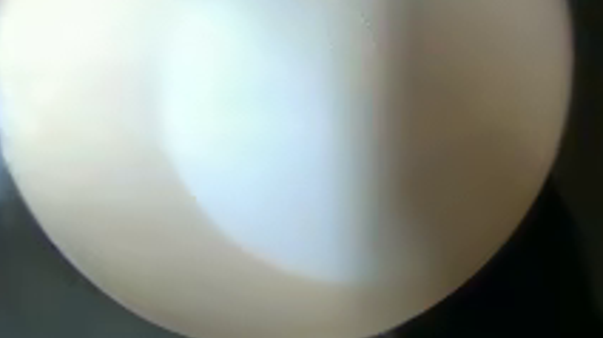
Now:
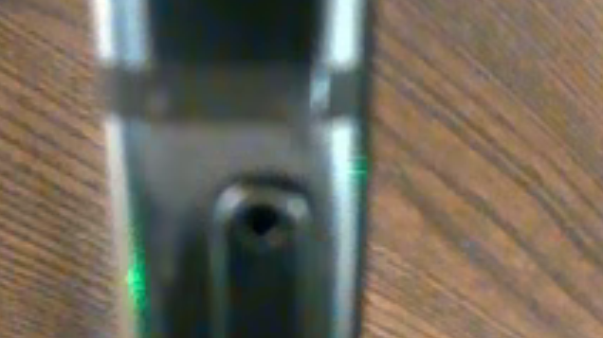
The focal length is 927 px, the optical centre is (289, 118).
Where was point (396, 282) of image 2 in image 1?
hidden
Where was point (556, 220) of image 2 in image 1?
hidden
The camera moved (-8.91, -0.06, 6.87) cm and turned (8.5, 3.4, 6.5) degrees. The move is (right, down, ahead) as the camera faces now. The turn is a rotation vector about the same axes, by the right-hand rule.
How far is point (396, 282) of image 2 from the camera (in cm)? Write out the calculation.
In image 1: hidden, so can't triangulate
Estimated depth ≈ 19.6 cm
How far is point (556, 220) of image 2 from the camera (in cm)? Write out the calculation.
In image 1: hidden, so can't triangulate
Estimated depth ≈ 23.0 cm
